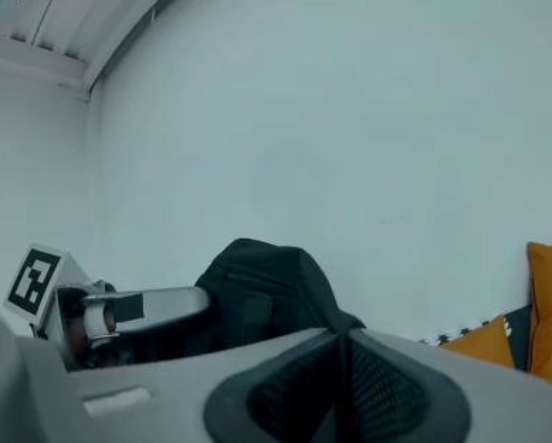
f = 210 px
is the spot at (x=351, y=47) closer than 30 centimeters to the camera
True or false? false
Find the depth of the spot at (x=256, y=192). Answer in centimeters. Looks like 73.1 centimeters.
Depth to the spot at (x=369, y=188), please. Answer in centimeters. I'd estimate 54.5 centimeters.
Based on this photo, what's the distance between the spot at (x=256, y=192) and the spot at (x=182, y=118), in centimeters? approx 53.9 centimeters
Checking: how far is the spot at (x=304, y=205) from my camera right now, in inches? It's about 25.5 inches away.
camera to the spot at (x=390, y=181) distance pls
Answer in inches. I'd estimate 20.2 inches.
